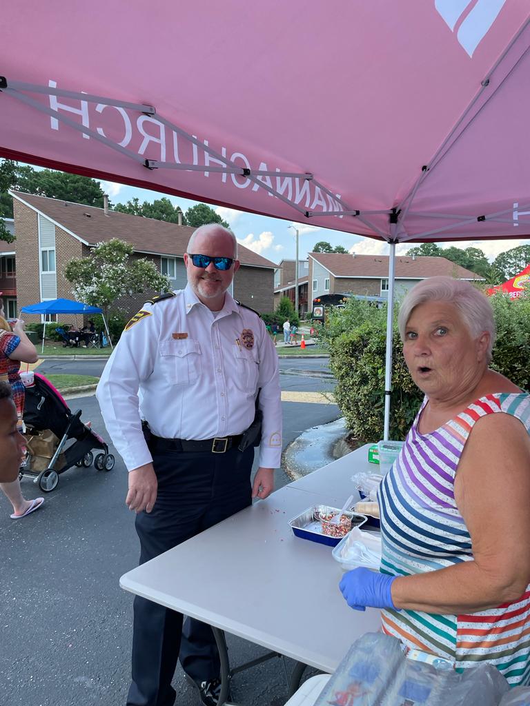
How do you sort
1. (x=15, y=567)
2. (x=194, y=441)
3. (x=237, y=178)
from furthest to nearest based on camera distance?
(x=15, y=567), (x=237, y=178), (x=194, y=441)

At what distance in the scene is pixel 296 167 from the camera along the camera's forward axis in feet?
8.78

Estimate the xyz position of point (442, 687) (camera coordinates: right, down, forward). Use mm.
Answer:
(387, 728, 1003)

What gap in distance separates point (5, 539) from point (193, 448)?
109 inches

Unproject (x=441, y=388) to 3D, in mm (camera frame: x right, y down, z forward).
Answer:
(462, 93, 1208)

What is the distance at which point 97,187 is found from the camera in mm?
44125

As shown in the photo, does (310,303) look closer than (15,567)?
No

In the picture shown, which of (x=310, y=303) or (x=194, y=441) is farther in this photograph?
(x=310, y=303)

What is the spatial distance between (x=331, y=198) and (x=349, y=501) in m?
1.98

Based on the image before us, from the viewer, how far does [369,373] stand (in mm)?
5309

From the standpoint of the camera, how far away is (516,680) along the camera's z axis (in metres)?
1.11

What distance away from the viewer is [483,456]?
1.02 m

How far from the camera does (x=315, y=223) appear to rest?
3309 mm

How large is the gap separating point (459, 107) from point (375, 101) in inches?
18.6

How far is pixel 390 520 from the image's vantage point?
1.21 metres

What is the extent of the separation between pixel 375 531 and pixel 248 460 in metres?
0.65

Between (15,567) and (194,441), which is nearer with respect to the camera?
(194,441)

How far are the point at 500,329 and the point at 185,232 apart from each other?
90.7 ft

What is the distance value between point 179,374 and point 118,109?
1.09m

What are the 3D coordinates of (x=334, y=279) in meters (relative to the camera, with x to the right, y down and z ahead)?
(6.14, -6.51, 40.81)

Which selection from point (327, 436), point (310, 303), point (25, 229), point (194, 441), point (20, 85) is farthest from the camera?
point (310, 303)

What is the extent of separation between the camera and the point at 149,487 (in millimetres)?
1910

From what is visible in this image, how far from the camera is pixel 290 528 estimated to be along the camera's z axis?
6.68 feet
